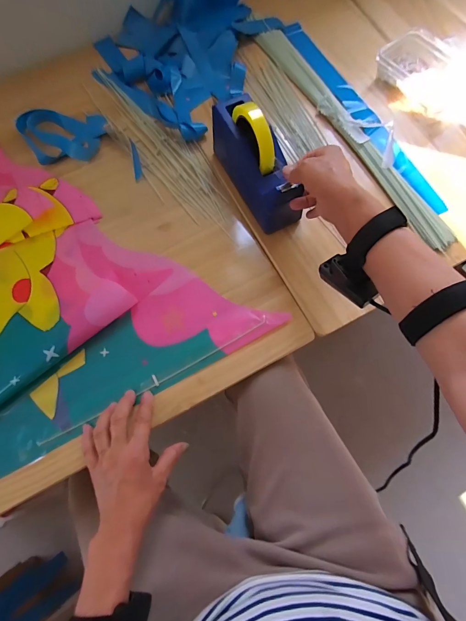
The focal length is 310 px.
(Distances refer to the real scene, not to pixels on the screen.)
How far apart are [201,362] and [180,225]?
24.1cm

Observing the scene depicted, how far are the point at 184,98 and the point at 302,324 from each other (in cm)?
51.0

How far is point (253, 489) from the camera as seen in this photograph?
0.45m

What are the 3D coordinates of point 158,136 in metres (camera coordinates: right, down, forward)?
(-0.141, -0.328, 0.593)

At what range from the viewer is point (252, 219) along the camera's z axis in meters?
0.54

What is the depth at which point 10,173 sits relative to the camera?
0.56m

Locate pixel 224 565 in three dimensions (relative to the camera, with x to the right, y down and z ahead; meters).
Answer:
(-0.010, 0.313, 0.385)

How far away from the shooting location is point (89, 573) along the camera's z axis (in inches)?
12.89

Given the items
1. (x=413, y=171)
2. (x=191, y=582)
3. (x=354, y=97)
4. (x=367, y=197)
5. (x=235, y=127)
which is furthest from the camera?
(x=354, y=97)

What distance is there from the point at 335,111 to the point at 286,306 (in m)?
0.40

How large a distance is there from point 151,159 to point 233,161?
0.17 metres

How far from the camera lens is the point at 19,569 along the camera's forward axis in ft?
2.21

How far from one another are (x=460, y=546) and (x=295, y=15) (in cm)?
101.6

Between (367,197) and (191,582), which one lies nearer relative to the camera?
(367,197)

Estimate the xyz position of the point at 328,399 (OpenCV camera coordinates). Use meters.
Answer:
(0.302, 0.282, 0.997)

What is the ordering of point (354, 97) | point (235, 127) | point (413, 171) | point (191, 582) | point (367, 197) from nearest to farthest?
point (367, 197), point (191, 582), point (235, 127), point (413, 171), point (354, 97)

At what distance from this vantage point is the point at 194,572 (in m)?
0.39

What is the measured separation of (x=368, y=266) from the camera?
12.78 inches

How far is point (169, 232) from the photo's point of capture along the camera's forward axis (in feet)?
1.77

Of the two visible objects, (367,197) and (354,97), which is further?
(354,97)

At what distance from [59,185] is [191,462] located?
77.7cm

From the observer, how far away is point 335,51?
0.68 metres

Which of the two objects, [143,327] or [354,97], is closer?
[143,327]
